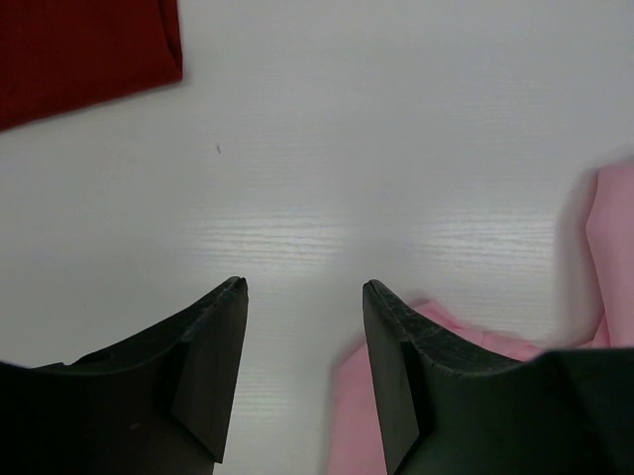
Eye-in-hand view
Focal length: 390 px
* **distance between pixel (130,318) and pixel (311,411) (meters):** 0.16
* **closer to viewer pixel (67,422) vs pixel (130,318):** pixel (67,422)
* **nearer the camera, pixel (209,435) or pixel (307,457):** pixel (209,435)
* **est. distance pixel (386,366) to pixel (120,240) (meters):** 0.28
